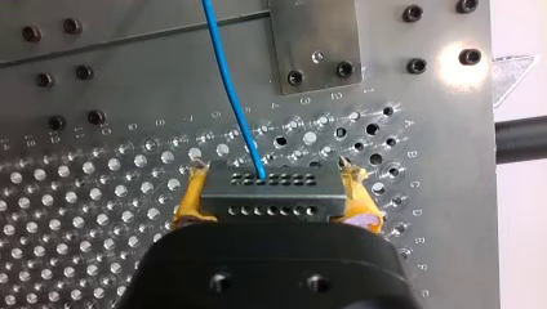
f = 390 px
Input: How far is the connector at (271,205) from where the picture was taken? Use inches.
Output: about 4.4 inches
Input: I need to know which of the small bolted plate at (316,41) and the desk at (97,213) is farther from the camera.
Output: the desk
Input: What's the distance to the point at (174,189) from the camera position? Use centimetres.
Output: about 27.8 centimetres
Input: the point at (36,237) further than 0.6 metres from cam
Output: nope
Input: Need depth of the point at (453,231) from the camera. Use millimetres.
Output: about 278 millimetres
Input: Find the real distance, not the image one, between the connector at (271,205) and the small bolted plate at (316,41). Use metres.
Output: about 0.163 metres
